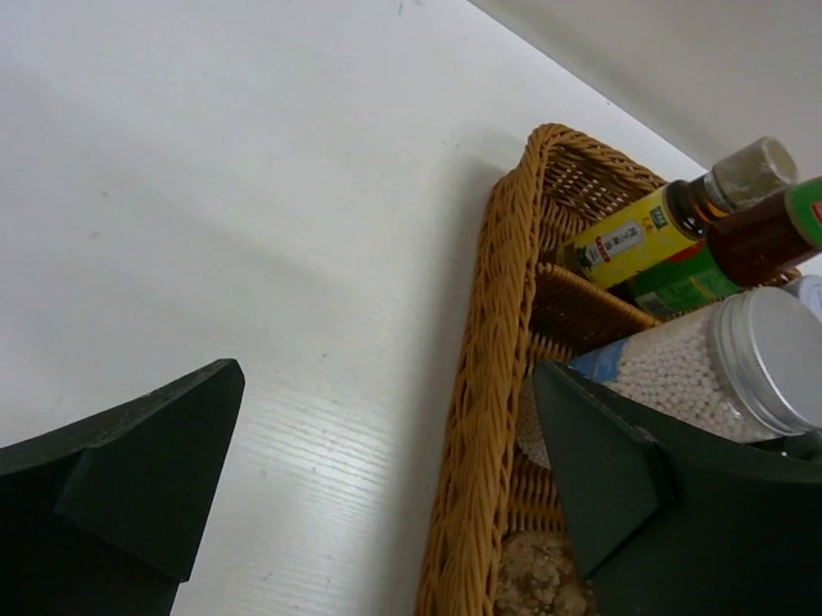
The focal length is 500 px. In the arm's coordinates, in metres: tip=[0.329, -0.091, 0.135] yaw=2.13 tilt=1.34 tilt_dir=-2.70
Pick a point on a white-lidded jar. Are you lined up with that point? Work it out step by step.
White-lidded jar: pixel (728, 368)
Where the gripper would land, going straight down: (281, 441)
Gap right in the image ≈ 0.129 m
Gap up in the image ≈ 0.011 m
Image right, in the arm's axes = (cos(yaw), sin(yaw)) = (cos(2.13), sin(2.13)) = (-0.531, 0.848)
Image up, in the arm's axes = (-sin(yaw), cos(yaw)) = (-0.848, -0.531)
Move = gap right × image right + gap up × image up = 0.129 × (-0.531, 0.848) + 0.011 × (-0.848, -0.531) = (-0.078, 0.104) m
New position = tip + move = (0.329, -0.091) + (-0.078, 0.104) = (0.251, 0.013) m
Length of the move = √((-0.078)² + 0.104²) = 0.130 m
Lined up (within 0.02 m)? 0.130 ≥ 0.02, so no
